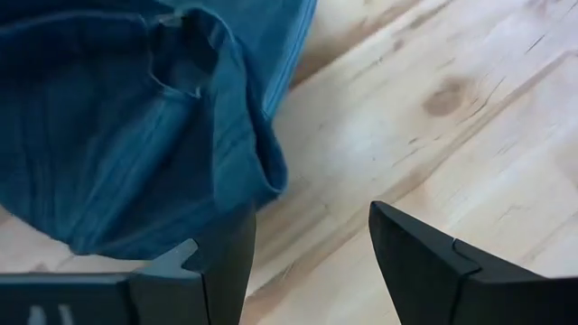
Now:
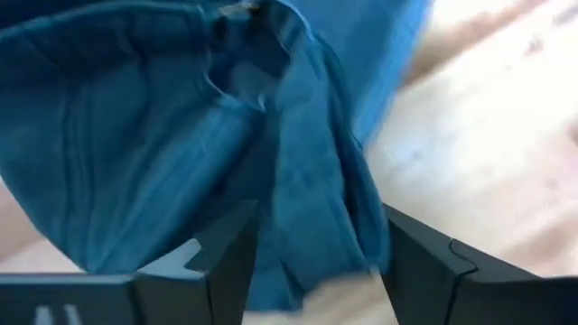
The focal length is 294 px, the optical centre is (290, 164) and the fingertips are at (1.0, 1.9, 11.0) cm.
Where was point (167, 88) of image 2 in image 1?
[115, 83]
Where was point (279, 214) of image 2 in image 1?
[215, 172]
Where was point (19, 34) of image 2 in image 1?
out of view
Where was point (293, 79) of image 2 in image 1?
[221, 73]
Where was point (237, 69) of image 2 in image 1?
[175, 65]
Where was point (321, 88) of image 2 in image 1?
[241, 78]
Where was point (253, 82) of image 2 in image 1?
[189, 76]
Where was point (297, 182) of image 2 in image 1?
[226, 147]
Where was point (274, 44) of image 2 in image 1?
[205, 45]
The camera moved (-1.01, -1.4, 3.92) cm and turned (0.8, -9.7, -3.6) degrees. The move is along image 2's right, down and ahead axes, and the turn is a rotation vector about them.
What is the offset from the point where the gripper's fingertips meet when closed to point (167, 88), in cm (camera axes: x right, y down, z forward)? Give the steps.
Match in image 1: (115, 83)
Lens distortion: small, but the point shifts too little to triangulate reliably
Estimated depth ≈ 14.3 cm
Right of the camera = (x - centre x) * depth / focal length = (167 - 290) * 14.3 / 294 = -6.0 cm
Down from the camera = (y - centre y) * depth / focal length = (88 - 164) * 14.3 / 294 = -3.7 cm
Offset = (right, down, depth) - fingertips = (-6.0, -3.7, 14.3) - (1.0, 1.9, 11.0) = (-7.0, -5.6, 3.3) cm
Between the fingers? no
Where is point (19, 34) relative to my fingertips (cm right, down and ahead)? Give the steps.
Match in image 1: out of view, so can't triangulate
Estimated depth ≈ 13.0 cm
Right of the camera ≈ -12.2 cm
Down from the camera ≈ -5.8 cm
Offset = (right, down, depth) - fingertips = (-12.2, -5.8, 13.0) - (1.0, 1.9, 11.0) = (-13.2, -7.7, 2.0) cm
Between the fingers? no
